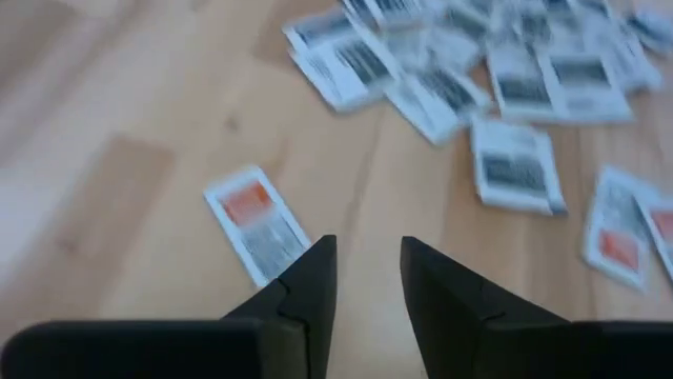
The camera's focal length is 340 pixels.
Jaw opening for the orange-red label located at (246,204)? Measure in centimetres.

roughly 2.1 centimetres

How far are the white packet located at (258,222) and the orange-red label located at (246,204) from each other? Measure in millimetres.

roughly 11 millimetres

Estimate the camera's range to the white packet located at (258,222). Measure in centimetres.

roughly 16.3 centimetres

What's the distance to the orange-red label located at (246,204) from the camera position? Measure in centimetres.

roughly 16.6 centimetres

